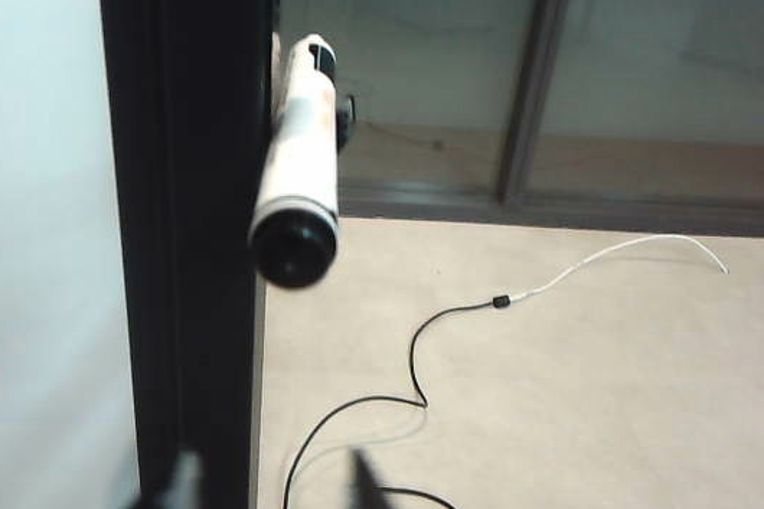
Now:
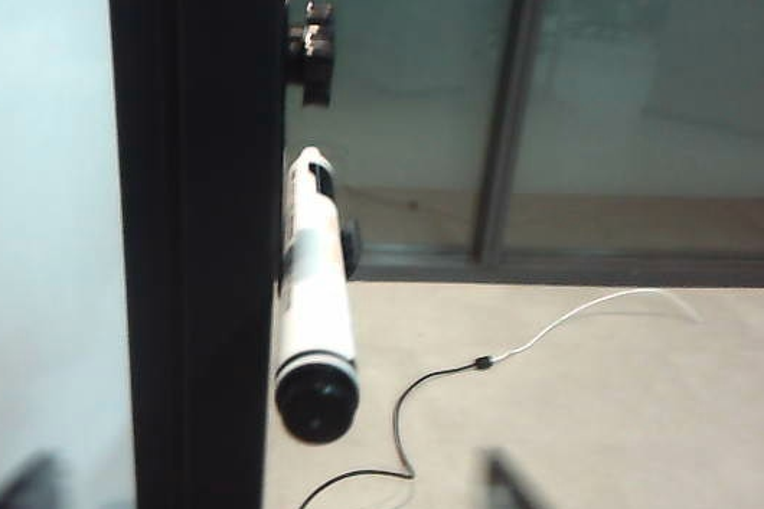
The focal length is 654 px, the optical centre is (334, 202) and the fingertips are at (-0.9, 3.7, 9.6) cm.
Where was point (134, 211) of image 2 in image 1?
[121, 85]
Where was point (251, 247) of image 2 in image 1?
[238, 109]
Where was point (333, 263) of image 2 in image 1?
[324, 128]
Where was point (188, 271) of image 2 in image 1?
[173, 136]
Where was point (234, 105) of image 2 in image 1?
out of view
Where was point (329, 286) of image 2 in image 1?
[317, 146]
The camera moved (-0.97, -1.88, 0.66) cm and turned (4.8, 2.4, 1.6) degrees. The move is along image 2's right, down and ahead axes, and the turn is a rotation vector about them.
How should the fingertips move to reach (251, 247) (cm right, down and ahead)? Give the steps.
In image 1: (238, 109)
Lens distortion: small
Without the rotation = (238, 109) rotated by (-4.8, -2.4, -1.6) degrees = (209, 167)
Parallax in y = 167 - 247 = -80 px
Pixels from centre = 167 - 202 = -35 px
Depth = (focal length · move down - pixels from centre · move ahead) / parallax = (654 · (-1.88) - (-35) · 0.66) / (-80) = (-1229.52 - (-23.1)) / (-80) = -1206.42 / (-80) = 15.1 cm
Right of the camera = (x - centre x) · depth / focal length = (251 - 334) · 15.1 / 654 = -1.9 cm
Down from the camera = (y - centre y) · depth / focal length = (247 - 202) · 15.1 / 654 = 1.0 cm
From the fingertips = (right, down, depth) - fingertips = (-1.9, 1.0, 15.1) - (-0.9, 3.7, 9.6) = (-1.0, -2.7, 5.5) cm
Between the fingers? no
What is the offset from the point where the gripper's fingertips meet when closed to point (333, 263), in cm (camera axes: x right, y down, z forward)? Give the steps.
In image 1: (324, 128)
Lens distortion: small
Without the rotation = (324, 128) rotated by (-4.8, -2.4, -1.6) degrees = (295, 184)
Parallax in y = 184 - 263 = -79 px
Pixels from centre = 184 - 202 = -18 px
Depth = (focal length · move down - pixels from centre · move ahead) / parallax = (654 · (-1.88) - (-18) · 0.66) / (-79) = (-1229.52 - (-11.88)) / (-79) = -1217.64 / (-79) = 15.4 cm
Right of the camera = (x - centre x) · depth / focal length = (333 - 334) · 15.4 / 654 = 0.0 cm
Down from the camera = (y - centre y) · depth / focal length = (263 - 202) · 15.4 / 654 = 1.4 cm
From the fingertips = (right, down, depth) - fingertips = (0.0, 1.4, 15.4) - (-0.9, 3.7, 9.6) = (0.9, -2.3, 5.8) cm
Between the fingers? no
